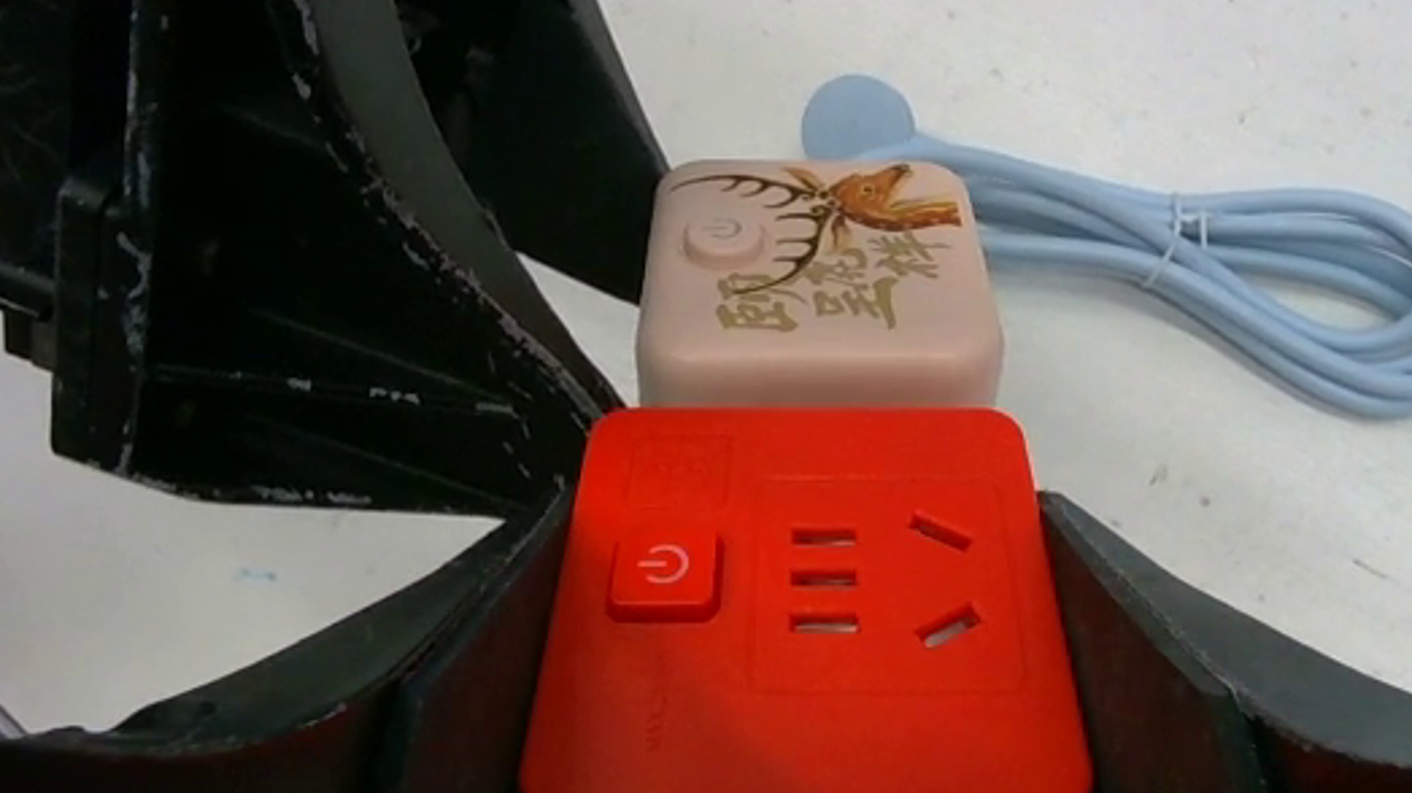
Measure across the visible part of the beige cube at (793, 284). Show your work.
Actual span: about 5.4 cm
Edges: (646, 284), (989, 284)
Apparent span = 989 - 646 = 343 px
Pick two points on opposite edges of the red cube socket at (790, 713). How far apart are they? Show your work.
Actual span: about 5.7 cm
Edges: (535, 713), (1075, 713)
Apparent span = 1075 - 535 = 540 px
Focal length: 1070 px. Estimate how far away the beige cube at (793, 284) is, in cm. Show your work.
Depth = focal length * actual span / apparent span = 1070 * 5.4 / 343 = 16.8 cm
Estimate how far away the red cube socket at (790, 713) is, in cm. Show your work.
Depth = focal length * actual span / apparent span = 1070 * 5.7 / 540 = 11.3 cm
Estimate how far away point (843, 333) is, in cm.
15.9
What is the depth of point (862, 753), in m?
0.109
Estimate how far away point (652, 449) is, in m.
0.137
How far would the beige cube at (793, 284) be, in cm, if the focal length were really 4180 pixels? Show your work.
Depth = focal length * actual span / apparent span = 4180 * 5.4 / 343 = 65.8 cm
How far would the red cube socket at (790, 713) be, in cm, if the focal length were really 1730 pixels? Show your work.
Depth = focal length * actual span / apparent span = 1730 * 5.7 / 540 = 18.3 cm
